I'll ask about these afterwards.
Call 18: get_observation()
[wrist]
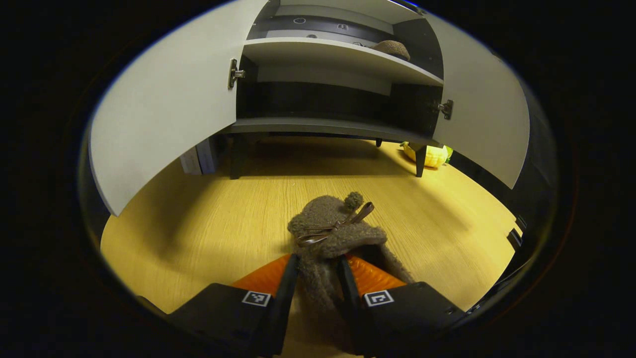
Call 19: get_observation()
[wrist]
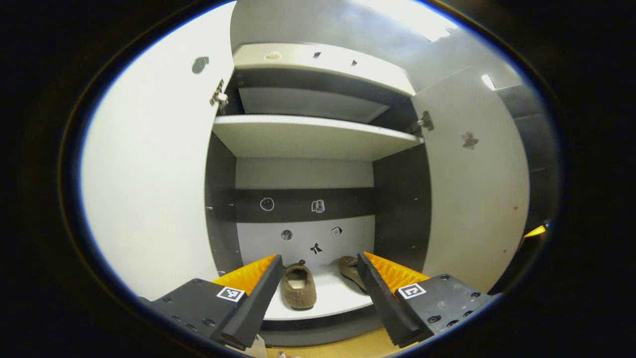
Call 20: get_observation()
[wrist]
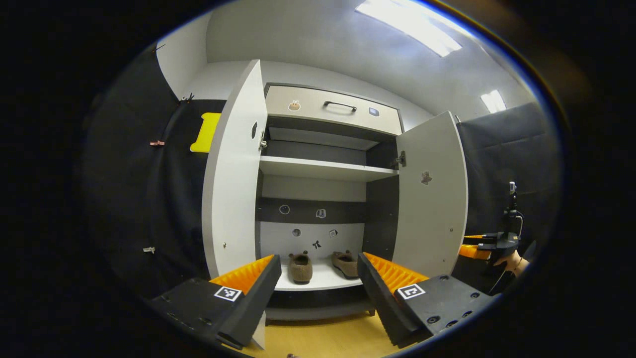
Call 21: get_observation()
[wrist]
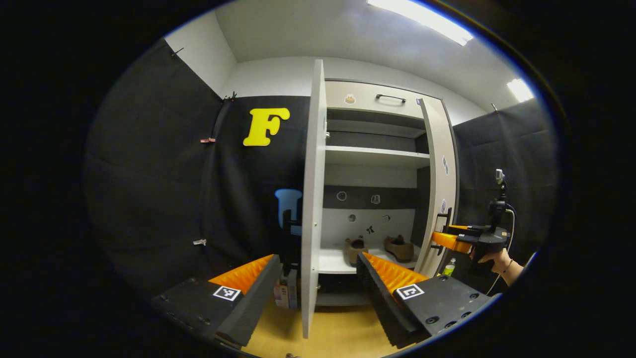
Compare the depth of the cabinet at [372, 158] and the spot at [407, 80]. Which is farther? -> My answer is the spot at [407, 80].
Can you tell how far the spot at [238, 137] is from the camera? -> 92.4 cm or so.
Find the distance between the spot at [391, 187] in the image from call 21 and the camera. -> Estimated at 72.2 cm.
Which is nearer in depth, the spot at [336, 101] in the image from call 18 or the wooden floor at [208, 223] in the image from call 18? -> Pretty sure it's the wooden floor at [208, 223] in the image from call 18.
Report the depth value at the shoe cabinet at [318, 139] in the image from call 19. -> Somewhere near 35.5 cm.
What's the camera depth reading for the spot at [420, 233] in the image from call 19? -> It's 34.4 cm away.
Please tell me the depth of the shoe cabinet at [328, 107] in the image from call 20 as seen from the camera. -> About 49.6 cm from the camera.
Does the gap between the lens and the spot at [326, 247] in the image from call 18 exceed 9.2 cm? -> Yes.
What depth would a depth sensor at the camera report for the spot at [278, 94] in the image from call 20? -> Estimated at 46.9 cm.
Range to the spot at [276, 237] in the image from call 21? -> About 89.9 cm.
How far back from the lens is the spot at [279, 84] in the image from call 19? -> I'd estimate 33.6 cm.
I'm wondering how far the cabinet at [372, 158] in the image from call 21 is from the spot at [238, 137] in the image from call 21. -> I get 84.6 cm.
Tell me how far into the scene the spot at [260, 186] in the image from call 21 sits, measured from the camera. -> Roughly 91.3 cm.
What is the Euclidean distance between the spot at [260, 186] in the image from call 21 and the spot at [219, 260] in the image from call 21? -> Approximately 67.7 cm.
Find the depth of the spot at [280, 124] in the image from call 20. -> I'd say 52.7 cm.
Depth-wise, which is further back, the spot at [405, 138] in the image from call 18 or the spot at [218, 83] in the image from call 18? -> The spot at [405, 138] in the image from call 18 lies farther out.
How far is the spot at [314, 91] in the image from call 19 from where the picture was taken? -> About 38.3 cm.
